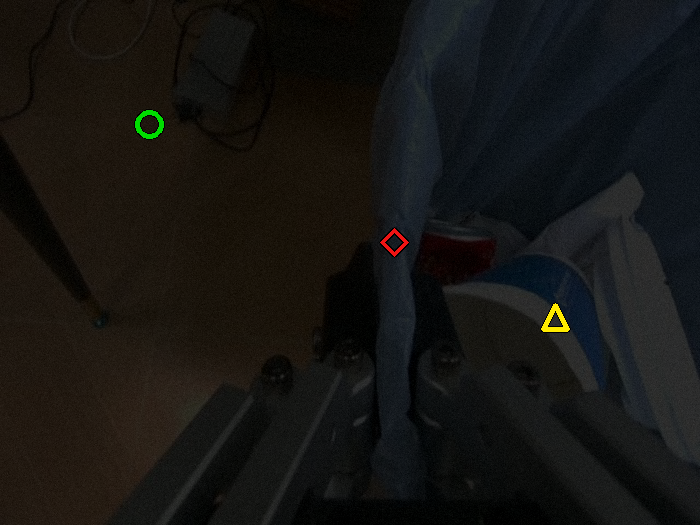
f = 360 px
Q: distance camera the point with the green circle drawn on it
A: 36.5 inches.
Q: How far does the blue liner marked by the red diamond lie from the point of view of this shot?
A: 3.9 inches.
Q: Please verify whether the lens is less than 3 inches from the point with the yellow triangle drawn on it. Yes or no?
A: No.
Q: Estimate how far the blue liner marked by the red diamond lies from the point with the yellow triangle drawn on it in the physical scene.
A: 2.0 inches.
